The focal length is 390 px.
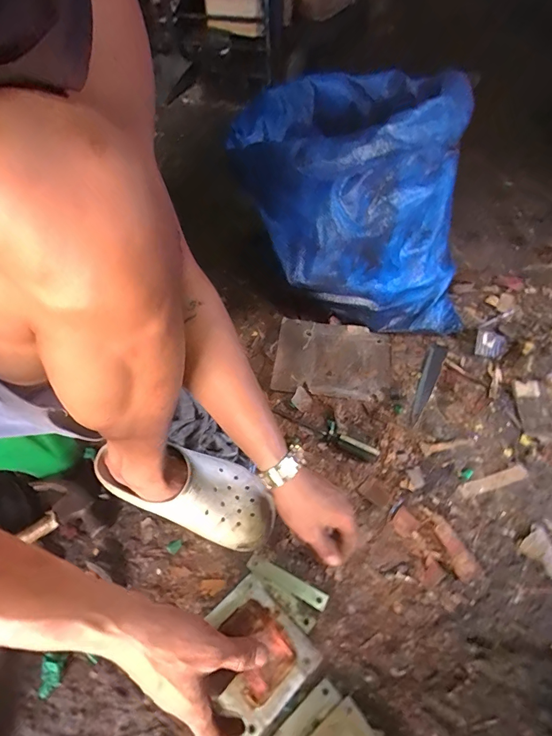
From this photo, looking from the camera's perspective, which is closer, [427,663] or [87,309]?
[87,309]

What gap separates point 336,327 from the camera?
76.5cm

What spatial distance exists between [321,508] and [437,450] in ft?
0.957

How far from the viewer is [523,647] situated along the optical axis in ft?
1.510

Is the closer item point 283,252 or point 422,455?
point 422,455

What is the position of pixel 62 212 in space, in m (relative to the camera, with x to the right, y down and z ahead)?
(-0.092, -0.067, 0.167)

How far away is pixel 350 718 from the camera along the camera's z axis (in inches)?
16.40

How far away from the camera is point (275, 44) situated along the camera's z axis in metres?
1.398

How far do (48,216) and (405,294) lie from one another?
0.625m

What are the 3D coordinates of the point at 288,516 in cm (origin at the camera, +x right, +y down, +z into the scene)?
(1.3, 15.9, 41.7)

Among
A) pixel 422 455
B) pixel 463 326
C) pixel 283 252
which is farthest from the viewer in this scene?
pixel 463 326

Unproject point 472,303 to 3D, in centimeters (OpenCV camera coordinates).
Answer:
(40.8, -13.5, 80.8)

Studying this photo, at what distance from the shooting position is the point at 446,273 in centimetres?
71.1

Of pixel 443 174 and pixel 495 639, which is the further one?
pixel 443 174

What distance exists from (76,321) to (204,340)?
0.206m

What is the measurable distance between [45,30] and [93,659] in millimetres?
606

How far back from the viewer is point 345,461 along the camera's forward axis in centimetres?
61.6

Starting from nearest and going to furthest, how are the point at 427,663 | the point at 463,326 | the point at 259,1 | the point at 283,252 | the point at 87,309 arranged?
the point at 87,309, the point at 427,663, the point at 283,252, the point at 463,326, the point at 259,1

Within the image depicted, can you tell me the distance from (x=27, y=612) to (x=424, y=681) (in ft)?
1.427

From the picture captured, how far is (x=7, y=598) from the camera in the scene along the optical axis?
26.9 centimetres

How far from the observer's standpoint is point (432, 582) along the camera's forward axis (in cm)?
51.2

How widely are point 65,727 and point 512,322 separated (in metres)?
0.918

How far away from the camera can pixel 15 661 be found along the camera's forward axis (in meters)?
0.475
